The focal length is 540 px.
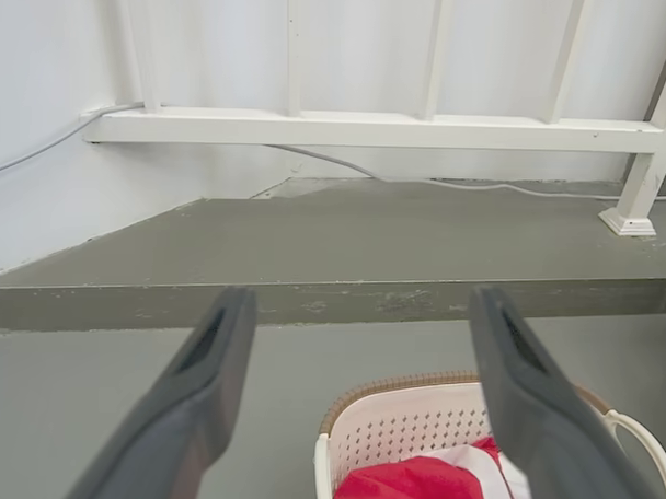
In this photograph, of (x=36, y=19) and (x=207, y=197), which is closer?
(x=36, y=19)

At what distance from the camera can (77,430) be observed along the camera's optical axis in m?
0.61

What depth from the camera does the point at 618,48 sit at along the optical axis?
981 millimetres

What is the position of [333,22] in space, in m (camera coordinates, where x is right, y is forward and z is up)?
(0.001, 0.922, 0.385)

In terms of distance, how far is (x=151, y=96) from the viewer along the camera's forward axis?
28.49 inches

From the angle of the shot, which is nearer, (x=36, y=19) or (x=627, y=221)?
(x=36, y=19)

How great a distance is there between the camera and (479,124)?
0.77 metres

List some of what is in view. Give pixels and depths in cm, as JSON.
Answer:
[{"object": "basket", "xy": [399, 422], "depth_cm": 52.7}]

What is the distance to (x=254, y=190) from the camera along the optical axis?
3.362 ft

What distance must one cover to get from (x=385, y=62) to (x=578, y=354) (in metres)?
0.59

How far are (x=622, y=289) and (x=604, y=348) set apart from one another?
4.05 inches

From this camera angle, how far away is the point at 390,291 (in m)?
0.76

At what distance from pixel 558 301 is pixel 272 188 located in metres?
0.55

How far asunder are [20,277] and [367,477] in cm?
53.4

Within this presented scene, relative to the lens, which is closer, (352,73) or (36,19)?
(36,19)

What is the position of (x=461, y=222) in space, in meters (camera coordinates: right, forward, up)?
(0.217, 0.902, 0.045)

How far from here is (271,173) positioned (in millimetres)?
1033

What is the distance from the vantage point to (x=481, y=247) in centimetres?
83.9
